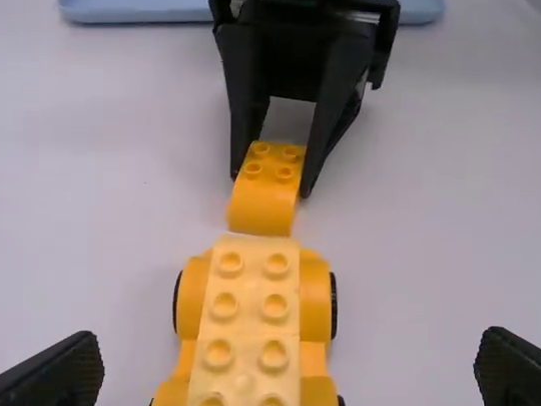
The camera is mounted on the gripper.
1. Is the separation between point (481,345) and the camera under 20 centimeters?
yes
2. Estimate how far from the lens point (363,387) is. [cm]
around 14.7 centimeters
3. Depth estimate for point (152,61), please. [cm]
around 33.3 centimeters
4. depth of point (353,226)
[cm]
around 20.3 centimeters
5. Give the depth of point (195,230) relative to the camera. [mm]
around 203 millimeters
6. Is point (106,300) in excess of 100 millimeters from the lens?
yes
